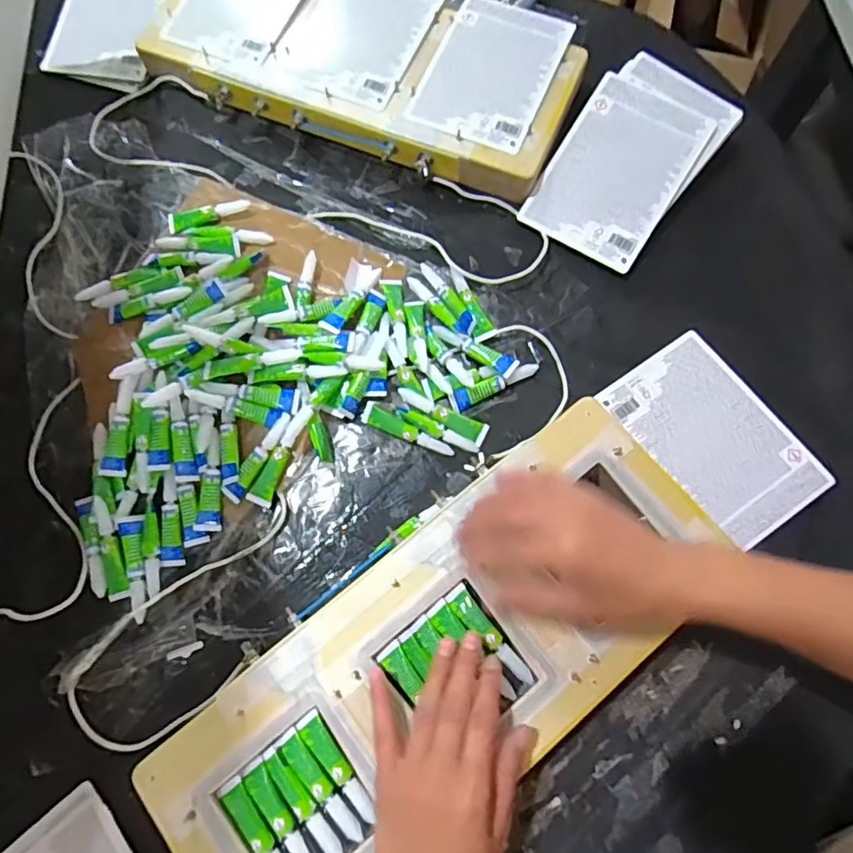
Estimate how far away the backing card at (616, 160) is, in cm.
53.3
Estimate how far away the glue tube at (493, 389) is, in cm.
49.0
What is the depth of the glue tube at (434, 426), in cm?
47.9
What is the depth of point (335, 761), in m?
0.382
